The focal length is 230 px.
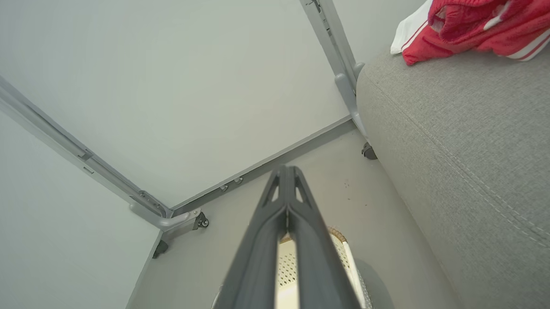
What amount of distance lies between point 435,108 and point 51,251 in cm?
98.2

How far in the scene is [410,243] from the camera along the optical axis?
0.501 meters

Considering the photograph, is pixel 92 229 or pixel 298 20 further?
pixel 92 229

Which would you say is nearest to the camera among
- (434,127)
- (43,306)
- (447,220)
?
(447,220)

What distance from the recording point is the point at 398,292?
1.482ft

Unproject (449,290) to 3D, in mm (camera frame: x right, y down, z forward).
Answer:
(321, 251, 408)

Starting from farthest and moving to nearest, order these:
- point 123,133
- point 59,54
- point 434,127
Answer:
point 123,133, point 59,54, point 434,127

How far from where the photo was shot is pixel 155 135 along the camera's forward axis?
2.909 feet

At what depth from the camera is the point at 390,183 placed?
63.4cm

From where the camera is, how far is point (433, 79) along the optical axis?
0.306m

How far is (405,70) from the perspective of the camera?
0.366 metres

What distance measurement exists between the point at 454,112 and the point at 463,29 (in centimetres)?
10.2

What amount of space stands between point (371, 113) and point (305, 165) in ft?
1.609

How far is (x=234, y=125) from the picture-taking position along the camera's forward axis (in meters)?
0.870

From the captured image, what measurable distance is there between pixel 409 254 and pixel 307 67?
0.596 meters

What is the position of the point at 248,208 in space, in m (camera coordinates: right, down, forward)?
(-0.103, 0.214, 0.911)

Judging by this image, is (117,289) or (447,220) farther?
(117,289)

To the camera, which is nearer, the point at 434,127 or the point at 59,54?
the point at 434,127

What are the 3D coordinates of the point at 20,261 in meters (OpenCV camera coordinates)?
(-0.670, 0.283, 0.579)

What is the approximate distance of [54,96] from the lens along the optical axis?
785 mm

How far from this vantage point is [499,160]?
0.649 feet

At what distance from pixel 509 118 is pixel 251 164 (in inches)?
32.81

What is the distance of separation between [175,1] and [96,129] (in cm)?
56.5
